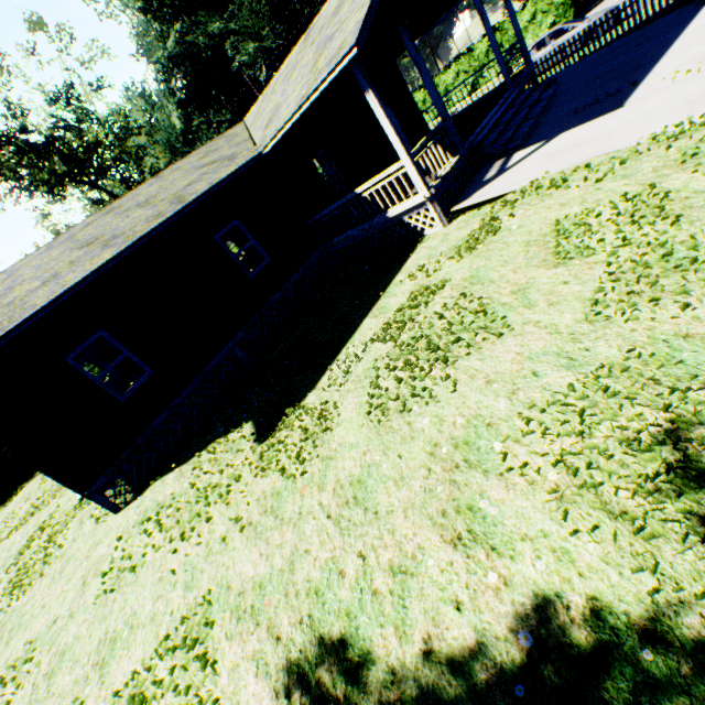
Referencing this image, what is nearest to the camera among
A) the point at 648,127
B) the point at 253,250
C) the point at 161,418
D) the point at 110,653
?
the point at 110,653

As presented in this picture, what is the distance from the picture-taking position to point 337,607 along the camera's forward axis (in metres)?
3.37

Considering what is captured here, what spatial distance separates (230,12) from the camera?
4784 centimetres

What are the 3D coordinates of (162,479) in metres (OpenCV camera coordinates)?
(-4.46, 2.99, 8.28)

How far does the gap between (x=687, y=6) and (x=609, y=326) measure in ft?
48.7

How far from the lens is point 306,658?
10.5 ft

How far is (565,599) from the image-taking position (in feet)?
8.15

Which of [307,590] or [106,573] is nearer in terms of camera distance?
[307,590]

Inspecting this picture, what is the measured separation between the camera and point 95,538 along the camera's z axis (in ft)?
28.0

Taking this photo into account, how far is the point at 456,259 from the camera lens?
7234mm

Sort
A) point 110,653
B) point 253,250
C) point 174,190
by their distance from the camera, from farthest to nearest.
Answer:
point 253,250, point 174,190, point 110,653

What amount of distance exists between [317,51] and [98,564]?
13149 millimetres

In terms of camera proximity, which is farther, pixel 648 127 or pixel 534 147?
pixel 534 147

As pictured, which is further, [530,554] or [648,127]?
[648,127]

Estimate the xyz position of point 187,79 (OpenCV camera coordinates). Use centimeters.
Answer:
(-2459, -4070, 5262)

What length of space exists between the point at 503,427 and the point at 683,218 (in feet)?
11.3

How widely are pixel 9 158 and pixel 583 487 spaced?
44.6 m

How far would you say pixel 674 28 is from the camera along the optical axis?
10.2m

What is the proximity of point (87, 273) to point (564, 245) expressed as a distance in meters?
9.10

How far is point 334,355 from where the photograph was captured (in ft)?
26.4

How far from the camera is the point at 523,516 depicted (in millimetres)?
3002

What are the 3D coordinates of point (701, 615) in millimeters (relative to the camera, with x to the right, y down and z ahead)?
(2065, 1556, 2088)

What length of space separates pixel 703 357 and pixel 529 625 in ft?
8.67
